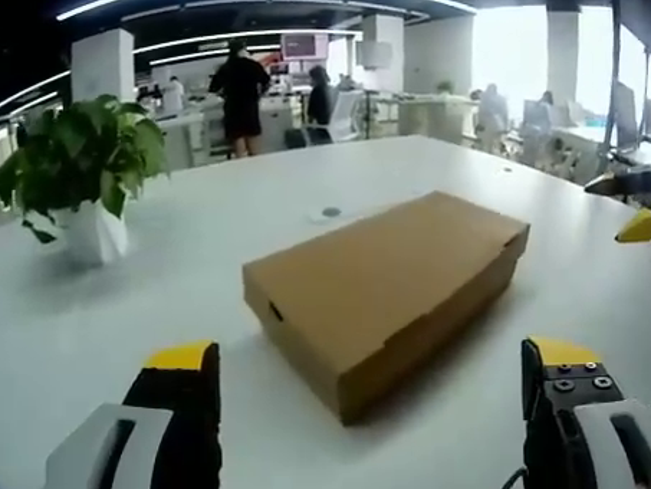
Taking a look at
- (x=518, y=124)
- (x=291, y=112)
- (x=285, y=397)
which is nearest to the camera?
(x=285, y=397)

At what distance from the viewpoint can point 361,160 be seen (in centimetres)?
92.3

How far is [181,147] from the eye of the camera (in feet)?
8.920

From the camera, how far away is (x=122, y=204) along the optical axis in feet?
1.261

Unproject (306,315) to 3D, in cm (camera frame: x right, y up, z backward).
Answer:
(-1.5, -5.4, -22.6)

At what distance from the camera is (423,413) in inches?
8.92

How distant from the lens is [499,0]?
3.201 metres

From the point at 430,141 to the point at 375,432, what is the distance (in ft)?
3.759

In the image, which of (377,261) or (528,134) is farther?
(528,134)

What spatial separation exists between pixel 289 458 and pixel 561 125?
396.2cm

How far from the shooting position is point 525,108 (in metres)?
3.086

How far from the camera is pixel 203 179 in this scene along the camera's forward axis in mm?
860

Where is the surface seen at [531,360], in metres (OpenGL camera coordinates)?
(0.071, -0.045, -0.085)

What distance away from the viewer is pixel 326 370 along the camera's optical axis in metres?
0.192

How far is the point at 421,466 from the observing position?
0.183 meters

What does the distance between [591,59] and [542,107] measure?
4.741 feet

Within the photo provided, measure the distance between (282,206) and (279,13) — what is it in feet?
20.176

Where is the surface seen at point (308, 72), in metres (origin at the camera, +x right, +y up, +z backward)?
(-0.252, 1.905, -3.017)

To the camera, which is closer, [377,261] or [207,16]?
[377,261]

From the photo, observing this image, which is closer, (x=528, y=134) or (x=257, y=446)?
(x=257, y=446)

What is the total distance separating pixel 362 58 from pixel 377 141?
2.760m

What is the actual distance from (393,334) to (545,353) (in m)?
0.127

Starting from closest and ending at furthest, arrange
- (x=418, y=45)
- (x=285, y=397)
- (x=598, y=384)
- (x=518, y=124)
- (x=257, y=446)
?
(x=598, y=384)
(x=257, y=446)
(x=285, y=397)
(x=518, y=124)
(x=418, y=45)
